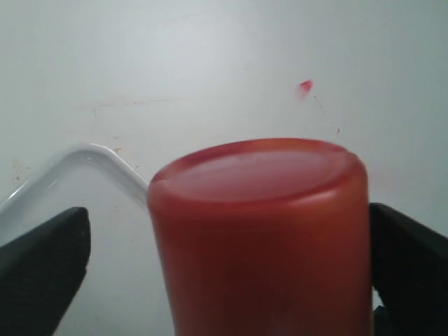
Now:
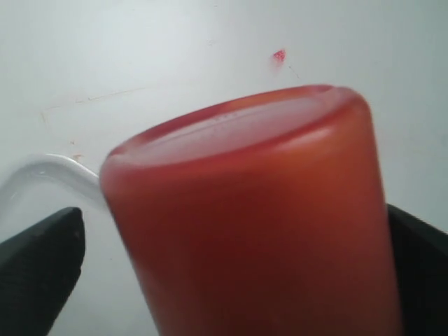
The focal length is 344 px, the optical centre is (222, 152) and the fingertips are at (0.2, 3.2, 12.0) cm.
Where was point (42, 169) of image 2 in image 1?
[89, 155]
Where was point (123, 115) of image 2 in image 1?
[161, 121]
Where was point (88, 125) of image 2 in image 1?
[131, 125]
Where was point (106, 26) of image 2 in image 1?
[157, 41]
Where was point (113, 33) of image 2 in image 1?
[162, 48]
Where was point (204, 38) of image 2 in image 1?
[240, 62]
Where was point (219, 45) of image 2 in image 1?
[252, 69]
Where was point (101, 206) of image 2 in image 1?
[132, 195]
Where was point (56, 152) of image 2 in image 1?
[101, 144]
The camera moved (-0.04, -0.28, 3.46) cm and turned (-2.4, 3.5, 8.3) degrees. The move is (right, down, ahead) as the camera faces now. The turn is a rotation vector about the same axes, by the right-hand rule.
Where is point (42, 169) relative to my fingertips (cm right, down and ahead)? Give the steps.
In image 1: (89, 155)
Lens distortion: small
Without the rotation = (89, 155) rotated by (2.4, -3.5, -8.3) degrees = (65, 162)
Disparity in x = 65 - 42 = 23 px
Pixels from centre = 65 - 222 = -157 px
Depth = (focal length * move right - pixels from centre * move ahead) / disparity = (344 * (-0.04) - (-157) * 3.46) / 23 = (-13.76 - (-543.22)) / 23 = 529.46 / 23 = 23.0 cm
Right of the camera = (x - centre x) * depth / focal length = (42 - 222) * 23.0 / 344 = -12.0 cm
Down from the camera = (y - centre y) * depth / focal length = (169 - 152) * 23.0 / 344 = 1.1 cm
Offset = (right, down, depth) - fingertips = (-12.0, 1.1, 23.0) - (0.2, 3.2, 12.0) = (-12.2, -2.1, 11.0) cm
If I closed now, would that point be between the fingertips? no
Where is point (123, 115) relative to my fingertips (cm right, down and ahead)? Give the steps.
In image 1: (161, 121)
Lens distortion: small
Without the rotation = (161, 121) rotated by (2.4, -3.5, -8.3) degrees = (134, 117)
Disparity in x = 134 - 123 = 11 px
Pixels from centre = 134 - 222 = -88 px
Depth = (focal length * move right - pixels from centre * move ahead) / disparity = (344 * (-0.04) - (-88) * 3.46) / 11 = (-13.76 - (-304.48)) / 11 = 290.72 / 11 = 26.4 cm
Right of the camera = (x - centre x) * depth / focal length = (123 - 222) * 26.4 / 344 = -7.6 cm
Down from the camera = (y - centre y) * depth / focal length = (115 - 152) * 26.4 / 344 = -2.8 cm
Offset = (right, down, depth) - fingertips = (-7.6, -2.8, 26.4) - (0.2, 3.2, 12.0) = (-7.8, -6.0, 14.4) cm
If I closed now, would that point be between the fingertips? no
